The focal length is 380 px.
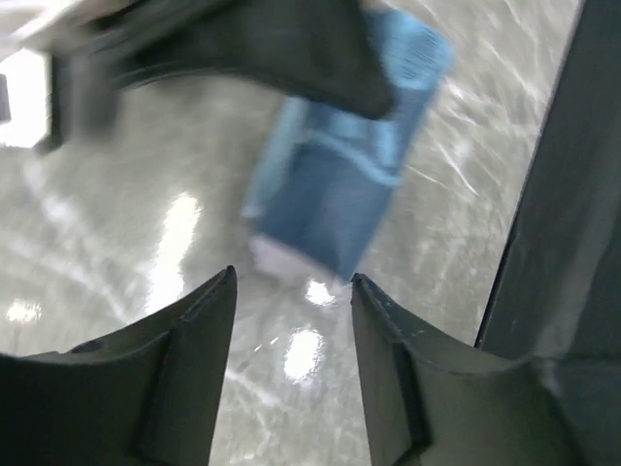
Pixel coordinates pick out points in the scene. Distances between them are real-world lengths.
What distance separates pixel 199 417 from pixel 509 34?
26.2 cm

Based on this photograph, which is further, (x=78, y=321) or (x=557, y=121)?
(x=557, y=121)

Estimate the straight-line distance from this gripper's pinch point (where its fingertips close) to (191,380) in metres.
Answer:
0.062

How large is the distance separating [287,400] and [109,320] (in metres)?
0.116

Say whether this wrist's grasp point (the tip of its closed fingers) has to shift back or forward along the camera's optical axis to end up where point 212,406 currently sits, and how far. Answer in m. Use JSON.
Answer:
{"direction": "back", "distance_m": 0.032}

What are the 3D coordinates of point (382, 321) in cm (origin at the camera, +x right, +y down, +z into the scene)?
(1.8, 2.2, 9.5)

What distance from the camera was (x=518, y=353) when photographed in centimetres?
25.1

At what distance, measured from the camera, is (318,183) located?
0.602ft

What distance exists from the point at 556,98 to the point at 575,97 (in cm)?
1.3

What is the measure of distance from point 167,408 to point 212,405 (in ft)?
0.134

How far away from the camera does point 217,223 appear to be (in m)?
0.217

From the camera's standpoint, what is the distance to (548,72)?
23.5cm

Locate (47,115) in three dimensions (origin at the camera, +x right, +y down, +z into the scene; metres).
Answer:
(-0.115, -0.053, 0.165)

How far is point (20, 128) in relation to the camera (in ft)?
0.467

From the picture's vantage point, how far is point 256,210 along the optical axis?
0.216 m

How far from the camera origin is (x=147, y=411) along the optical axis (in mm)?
70

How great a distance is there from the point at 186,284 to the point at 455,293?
16.6 cm

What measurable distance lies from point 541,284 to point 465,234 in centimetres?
6.5

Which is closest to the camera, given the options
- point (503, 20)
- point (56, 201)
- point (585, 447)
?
point (585, 447)

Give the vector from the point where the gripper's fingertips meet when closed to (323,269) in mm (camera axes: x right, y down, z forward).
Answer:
(13, -1, 40)

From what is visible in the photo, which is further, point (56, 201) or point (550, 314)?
point (550, 314)

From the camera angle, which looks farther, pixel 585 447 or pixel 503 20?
pixel 503 20

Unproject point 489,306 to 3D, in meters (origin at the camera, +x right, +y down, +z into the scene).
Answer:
(0.118, 0.046, 0.248)

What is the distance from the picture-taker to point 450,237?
238 millimetres

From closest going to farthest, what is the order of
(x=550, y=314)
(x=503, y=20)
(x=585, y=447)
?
(x=585, y=447) < (x=503, y=20) < (x=550, y=314)

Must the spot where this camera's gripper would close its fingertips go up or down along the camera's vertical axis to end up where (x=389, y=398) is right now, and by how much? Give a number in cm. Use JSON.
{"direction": "down", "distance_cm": 1.7}

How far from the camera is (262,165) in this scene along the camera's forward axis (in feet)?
0.710
